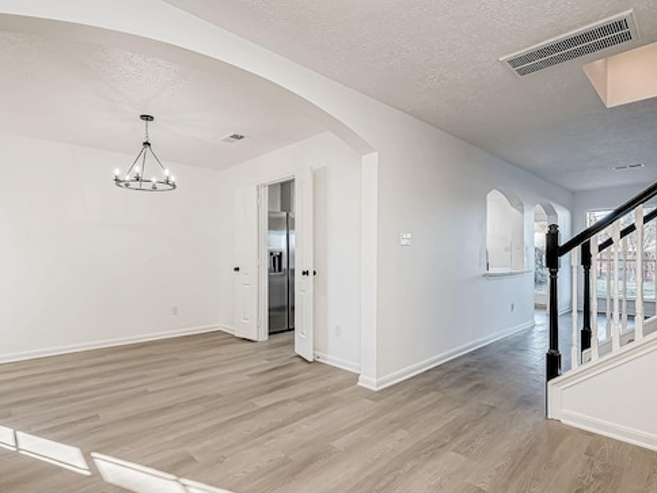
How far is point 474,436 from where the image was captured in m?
2.59

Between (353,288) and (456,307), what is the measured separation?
1.42 meters

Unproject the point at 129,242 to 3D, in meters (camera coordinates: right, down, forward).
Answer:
(-2.84, -0.06, 4.92)

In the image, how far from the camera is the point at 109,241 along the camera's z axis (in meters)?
4.73

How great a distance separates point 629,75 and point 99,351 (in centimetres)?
636

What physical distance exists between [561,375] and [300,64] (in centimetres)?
308

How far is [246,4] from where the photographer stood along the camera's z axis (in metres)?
2.03

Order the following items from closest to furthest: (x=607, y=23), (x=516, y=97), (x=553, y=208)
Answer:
1. (x=607, y=23)
2. (x=516, y=97)
3. (x=553, y=208)

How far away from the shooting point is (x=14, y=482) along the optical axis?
5.99 feet

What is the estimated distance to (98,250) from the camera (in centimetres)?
463

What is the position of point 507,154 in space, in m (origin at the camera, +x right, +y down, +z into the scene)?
(2.43, -1.27, 5.29)

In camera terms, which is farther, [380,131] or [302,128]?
[302,128]

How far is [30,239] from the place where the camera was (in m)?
4.09

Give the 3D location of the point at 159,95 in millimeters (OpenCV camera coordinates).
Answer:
(-1505, -1332, 3107)

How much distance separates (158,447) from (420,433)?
177 cm

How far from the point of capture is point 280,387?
3340 mm

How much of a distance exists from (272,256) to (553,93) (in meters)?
3.96

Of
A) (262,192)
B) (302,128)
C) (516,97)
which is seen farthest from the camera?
(262,192)

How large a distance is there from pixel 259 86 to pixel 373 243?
1678mm

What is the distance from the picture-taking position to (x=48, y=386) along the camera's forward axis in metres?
3.20

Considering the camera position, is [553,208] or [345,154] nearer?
[345,154]

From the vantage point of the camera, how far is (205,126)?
393 centimetres

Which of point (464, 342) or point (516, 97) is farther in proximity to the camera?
point (464, 342)
